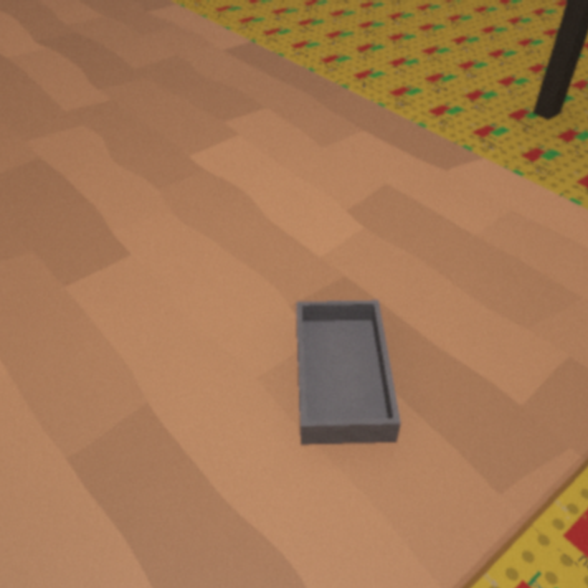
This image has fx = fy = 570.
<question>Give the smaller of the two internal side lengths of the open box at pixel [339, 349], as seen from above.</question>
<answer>1.3 inches.</answer>
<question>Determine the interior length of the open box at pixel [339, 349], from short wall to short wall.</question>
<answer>2.5 inches.</answer>
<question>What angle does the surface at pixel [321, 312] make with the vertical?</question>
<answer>4 degrees.</answer>
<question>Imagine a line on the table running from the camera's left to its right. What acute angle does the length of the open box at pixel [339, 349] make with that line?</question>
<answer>89 degrees.</answer>
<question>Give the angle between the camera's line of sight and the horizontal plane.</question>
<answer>43 degrees.</answer>
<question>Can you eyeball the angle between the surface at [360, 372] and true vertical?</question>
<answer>90 degrees.</answer>
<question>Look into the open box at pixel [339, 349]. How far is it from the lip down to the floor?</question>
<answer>0.4 inches.</answer>
